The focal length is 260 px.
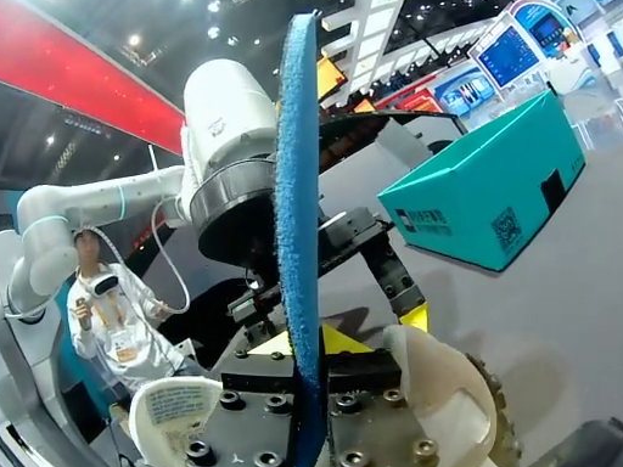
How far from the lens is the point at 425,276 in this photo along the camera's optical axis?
0.389m

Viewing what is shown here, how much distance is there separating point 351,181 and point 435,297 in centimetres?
226.7

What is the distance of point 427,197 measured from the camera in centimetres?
33.9

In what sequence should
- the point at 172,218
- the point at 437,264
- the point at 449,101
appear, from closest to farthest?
1. the point at 437,264
2. the point at 172,218
3. the point at 449,101

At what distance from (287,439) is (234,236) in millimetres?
118

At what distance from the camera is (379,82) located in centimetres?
645.5

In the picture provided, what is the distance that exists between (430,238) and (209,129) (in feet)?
1.271

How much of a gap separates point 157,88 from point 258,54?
254.4 cm

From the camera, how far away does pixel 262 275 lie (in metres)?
0.191

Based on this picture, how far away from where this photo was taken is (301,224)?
0.251 ft

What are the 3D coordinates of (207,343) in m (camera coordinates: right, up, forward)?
(-1.107, -1.172, 2.417)

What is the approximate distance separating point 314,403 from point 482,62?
7652mm

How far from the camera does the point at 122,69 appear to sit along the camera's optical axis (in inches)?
137.98

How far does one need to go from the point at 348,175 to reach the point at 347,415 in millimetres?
2534

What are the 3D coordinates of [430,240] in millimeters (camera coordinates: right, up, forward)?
(212, -12, 429)

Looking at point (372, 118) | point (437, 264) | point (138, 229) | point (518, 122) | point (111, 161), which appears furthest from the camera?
point (111, 161)

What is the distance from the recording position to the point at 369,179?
8.165 feet

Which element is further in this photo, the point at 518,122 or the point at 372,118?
the point at 372,118

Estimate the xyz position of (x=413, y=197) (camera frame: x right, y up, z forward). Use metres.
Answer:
(0.164, 0.058, 0.392)

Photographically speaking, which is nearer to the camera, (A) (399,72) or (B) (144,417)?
(B) (144,417)

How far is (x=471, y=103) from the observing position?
5322 millimetres

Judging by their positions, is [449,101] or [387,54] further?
[387,54]

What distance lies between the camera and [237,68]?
0.831 ft
